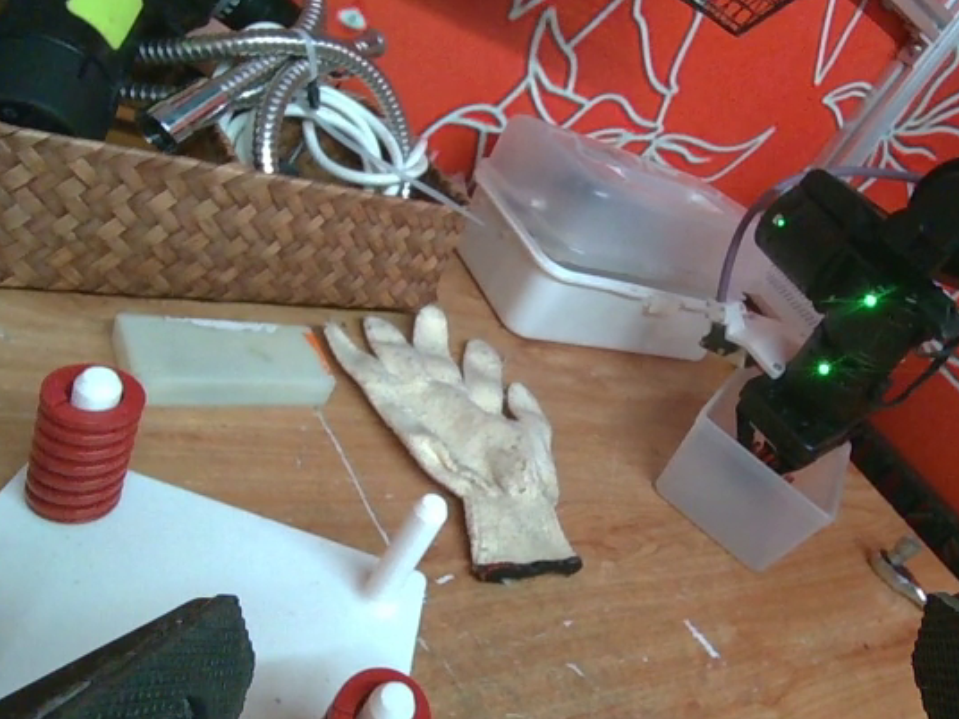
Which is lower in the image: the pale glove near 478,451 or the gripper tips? the gripper tips
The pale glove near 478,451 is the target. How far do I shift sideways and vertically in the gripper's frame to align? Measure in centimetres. left by 6.0 centimetres and down by 14.0 centimetres
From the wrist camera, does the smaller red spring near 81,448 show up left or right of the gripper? left
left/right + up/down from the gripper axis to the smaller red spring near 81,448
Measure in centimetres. left by 16.6 centimetres and down by 4.7 centimetres
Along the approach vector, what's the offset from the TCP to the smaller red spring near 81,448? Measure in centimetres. 12.4 centimetres
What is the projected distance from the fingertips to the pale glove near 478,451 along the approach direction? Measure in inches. 11.0 inches
